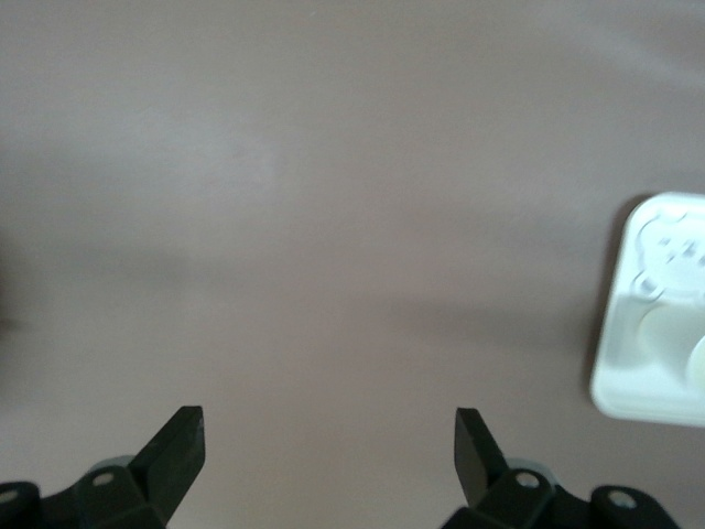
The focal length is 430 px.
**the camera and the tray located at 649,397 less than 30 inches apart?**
Yes.

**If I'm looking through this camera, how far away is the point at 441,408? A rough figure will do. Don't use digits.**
Seventeen inches.

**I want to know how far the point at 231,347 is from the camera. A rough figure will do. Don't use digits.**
Seventeen inches.

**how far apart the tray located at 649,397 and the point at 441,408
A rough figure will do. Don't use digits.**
Eight inches.

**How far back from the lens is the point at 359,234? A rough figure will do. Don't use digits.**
Sixteen inches.

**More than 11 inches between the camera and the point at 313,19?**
Yes.

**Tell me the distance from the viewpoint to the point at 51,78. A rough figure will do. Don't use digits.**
Sixteen inches.

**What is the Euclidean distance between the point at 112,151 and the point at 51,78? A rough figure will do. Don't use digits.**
Three inches.

